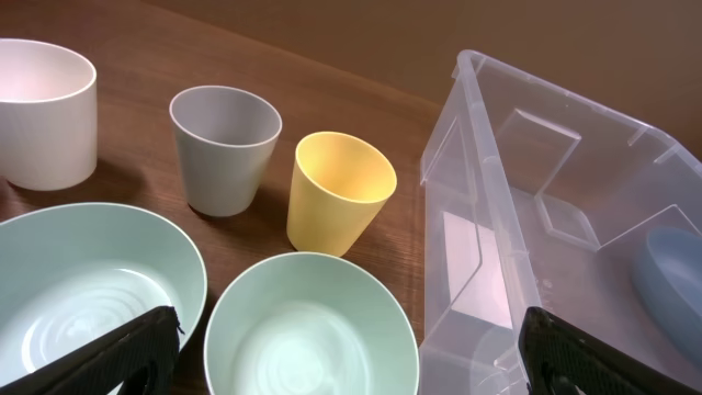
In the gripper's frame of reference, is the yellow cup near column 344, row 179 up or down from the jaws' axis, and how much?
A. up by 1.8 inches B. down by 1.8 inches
B. down by 1.8 inches
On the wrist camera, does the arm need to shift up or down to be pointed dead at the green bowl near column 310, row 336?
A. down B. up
A. down
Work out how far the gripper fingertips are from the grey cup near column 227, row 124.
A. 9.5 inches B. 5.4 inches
A. 9.5 inches
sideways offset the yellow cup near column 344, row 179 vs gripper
Left by 0.2 inches.
